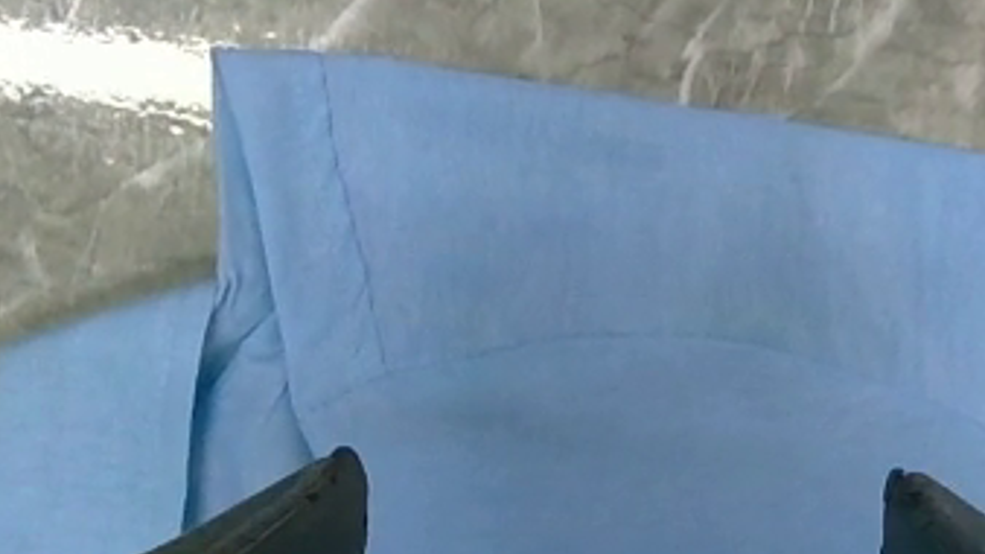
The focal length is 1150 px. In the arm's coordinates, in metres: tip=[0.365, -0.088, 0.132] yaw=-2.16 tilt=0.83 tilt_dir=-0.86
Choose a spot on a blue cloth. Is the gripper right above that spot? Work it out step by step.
Blue cloth: pixel (628, 345)
Where the gripper would land: (504, 387)
Gap right in the image ≈ 0.027 m
Gap up in the image ≈ 0.010 m
Image right, in the arm's axes = (cos(yaw), sin(yaw)) = (cos(-2.16), sin(-2.16)) = (-0.556, -0.831)
Image up, in the arm's axes = (-sin(yaw), cos(yaw)) = (0.831, -0.556)
Move = gap right · image right + gap up · image up = 0.027 · (-0.556, -0.831) + 0.010 · (0.831, -0.556) = (-0.007, -0.028) m
New position = tip + move = (0.365, -0.088) + (-0.007, -0.028) = (0.358, -0.116) m
Length of the move = √((-0.007)² + (-0.028)²) = 0.029 m
Lined up (within 0.02 m)? 0.029 ≥ 0.02, so no
